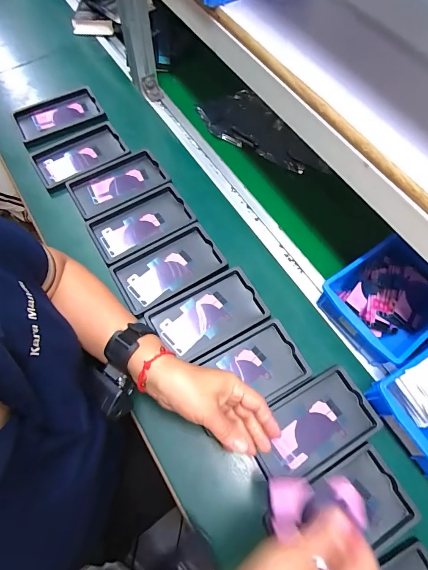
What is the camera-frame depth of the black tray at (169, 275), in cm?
51.9
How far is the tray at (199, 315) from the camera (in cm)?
49.1
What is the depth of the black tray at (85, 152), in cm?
61.0
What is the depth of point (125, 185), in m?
0.579
